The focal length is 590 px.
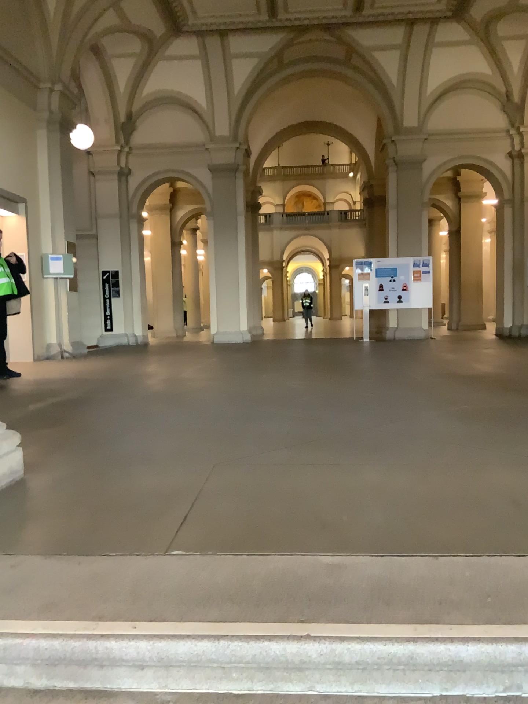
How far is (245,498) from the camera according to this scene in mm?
2238

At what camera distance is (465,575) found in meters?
1.55

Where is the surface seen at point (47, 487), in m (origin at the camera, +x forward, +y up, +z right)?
(2.42, -0.59, -0.89)

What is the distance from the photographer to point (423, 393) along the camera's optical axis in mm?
4562

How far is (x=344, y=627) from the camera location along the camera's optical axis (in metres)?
1.32

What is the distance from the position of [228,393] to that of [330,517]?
2.86 meters

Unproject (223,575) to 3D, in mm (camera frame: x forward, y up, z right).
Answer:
(1580, -621, -108)

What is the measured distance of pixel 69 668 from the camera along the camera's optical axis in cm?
136

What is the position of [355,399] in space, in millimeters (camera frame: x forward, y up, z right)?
(4406, -409, 691)

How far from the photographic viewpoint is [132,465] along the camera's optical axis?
2.75 m

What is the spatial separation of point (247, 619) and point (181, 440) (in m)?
1.95

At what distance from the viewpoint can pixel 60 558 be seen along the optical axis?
170 cm

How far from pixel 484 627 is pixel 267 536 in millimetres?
719

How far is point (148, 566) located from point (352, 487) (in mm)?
984

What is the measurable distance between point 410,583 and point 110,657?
76 cm

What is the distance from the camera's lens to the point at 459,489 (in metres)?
2.26

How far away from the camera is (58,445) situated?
3.16 m
